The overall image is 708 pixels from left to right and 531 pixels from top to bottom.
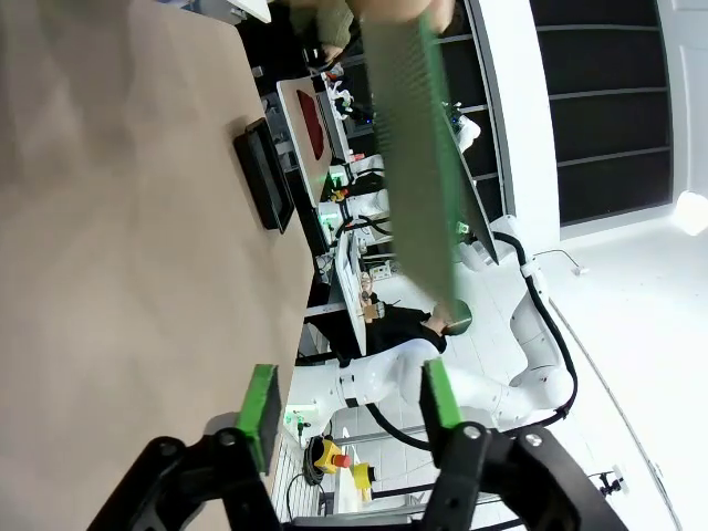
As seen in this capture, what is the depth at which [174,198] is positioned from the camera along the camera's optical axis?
0.384 m

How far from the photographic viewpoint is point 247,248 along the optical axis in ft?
1.847

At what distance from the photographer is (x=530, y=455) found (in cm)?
9.3

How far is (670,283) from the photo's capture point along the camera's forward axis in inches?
120.67

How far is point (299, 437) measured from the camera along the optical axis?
87.1 centimetres

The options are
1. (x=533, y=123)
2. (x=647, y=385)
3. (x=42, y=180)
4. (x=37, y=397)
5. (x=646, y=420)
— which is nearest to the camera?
(x=37, y=397)

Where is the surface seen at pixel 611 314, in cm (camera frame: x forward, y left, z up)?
(310.4, -233.3, -39.0)

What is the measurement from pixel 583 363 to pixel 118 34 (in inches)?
134.88

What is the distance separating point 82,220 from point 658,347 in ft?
11.965

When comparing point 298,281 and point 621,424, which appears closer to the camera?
point 298,281

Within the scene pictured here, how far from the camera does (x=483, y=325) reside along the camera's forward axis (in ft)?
12.487

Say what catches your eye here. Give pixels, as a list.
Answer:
- PCB [414,145]

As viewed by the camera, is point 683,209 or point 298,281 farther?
point 683,209

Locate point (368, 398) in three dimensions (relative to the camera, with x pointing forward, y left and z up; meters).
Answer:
(0.885, -0.035, -0.290)

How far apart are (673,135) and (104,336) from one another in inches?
216.87

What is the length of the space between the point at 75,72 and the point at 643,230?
16.935 feet

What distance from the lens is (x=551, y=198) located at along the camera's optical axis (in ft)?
13.641

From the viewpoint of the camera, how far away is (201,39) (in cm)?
51.0
